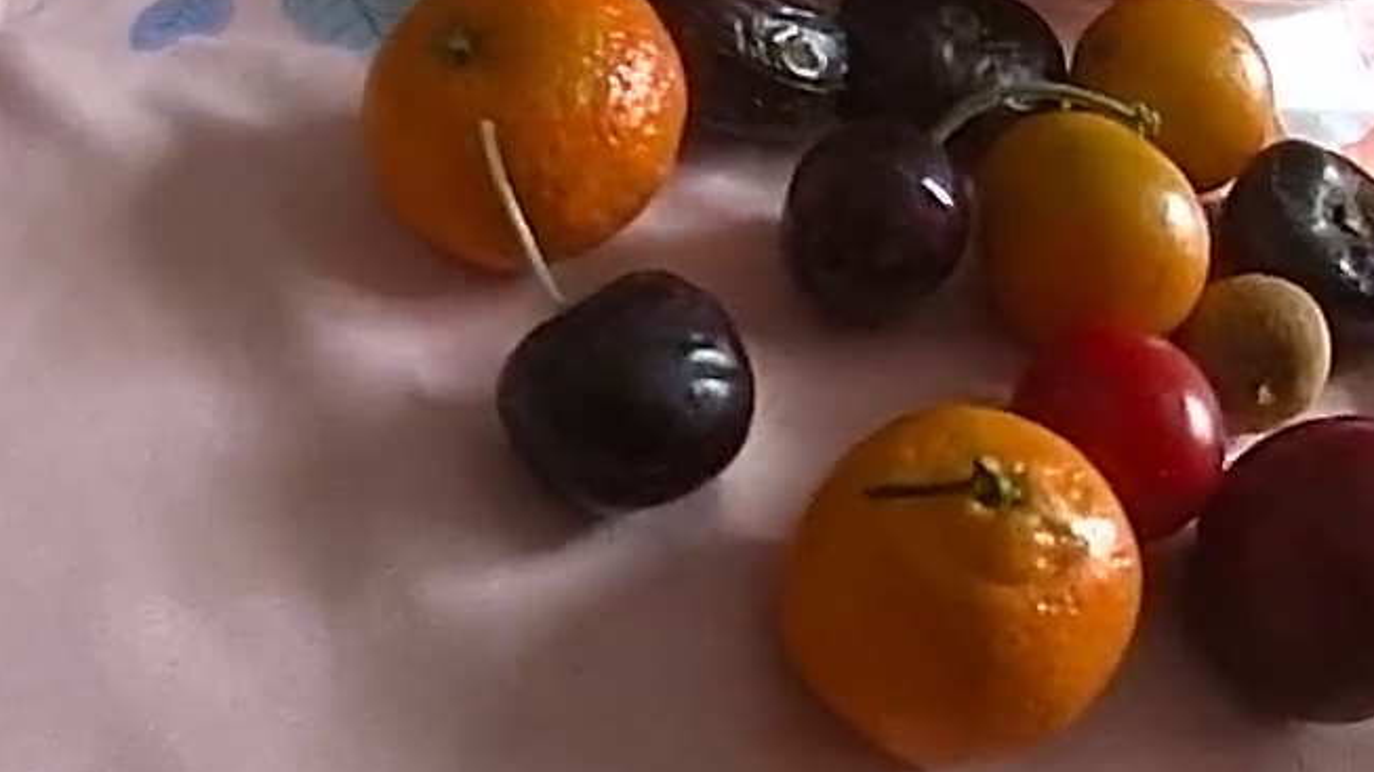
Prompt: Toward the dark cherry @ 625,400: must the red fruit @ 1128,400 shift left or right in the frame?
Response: Left

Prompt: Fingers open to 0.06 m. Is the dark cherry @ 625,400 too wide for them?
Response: No

